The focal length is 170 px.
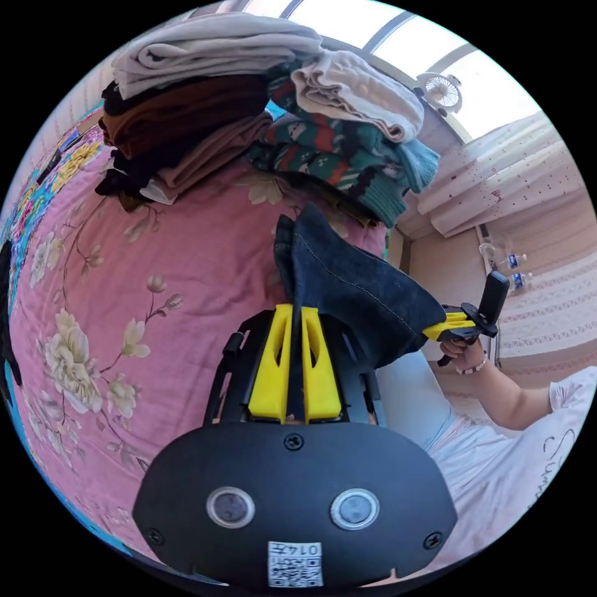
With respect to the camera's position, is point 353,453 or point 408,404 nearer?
point 353,453

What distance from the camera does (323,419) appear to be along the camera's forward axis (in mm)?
60

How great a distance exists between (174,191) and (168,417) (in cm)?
32.2

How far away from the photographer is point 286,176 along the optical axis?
0.909 ft

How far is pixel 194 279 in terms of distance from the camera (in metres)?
0.204

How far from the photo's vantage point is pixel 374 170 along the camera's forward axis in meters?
0.206

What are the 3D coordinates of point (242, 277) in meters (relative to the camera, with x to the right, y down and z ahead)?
(-0.080, -0.039, 0.226)

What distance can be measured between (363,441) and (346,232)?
0.322 meters

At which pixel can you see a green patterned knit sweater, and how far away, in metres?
(336, 161), 0.202 metres

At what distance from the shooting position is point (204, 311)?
20.1cm

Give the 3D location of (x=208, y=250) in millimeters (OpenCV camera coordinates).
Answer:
(-128, -76, 216)

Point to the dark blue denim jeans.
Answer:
[348,291]

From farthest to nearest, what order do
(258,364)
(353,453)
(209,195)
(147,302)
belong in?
(209,195) → (147,302) → (258,364) → (353,453)

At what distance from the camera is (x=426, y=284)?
1.081 m

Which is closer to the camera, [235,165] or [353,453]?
[353,453]

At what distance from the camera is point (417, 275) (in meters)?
1.177

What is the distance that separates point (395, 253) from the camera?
123.3 cm

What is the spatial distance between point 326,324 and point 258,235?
0.201 metres

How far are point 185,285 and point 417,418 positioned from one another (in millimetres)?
445
